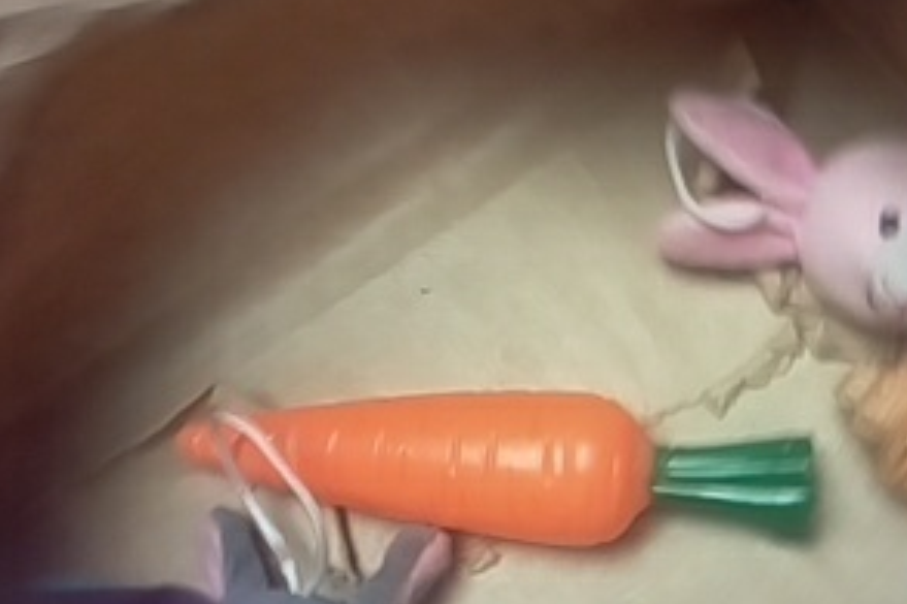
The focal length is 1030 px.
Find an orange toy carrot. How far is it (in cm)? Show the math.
Position in the image: (537, 469)
Edge pixels: (278, 450), (812, 486)
Span in the image = √((812 − 278)² + (486 − 450)²) = 535 px
Physical span ≈ 10.7 cm
Distance = focal length × physical span ÷ span in the image = 1030 × 10.7 ÷ 535 = 20.6 cm
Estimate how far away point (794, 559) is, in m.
0.20
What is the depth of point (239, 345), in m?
0.23
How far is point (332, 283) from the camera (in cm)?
22.8
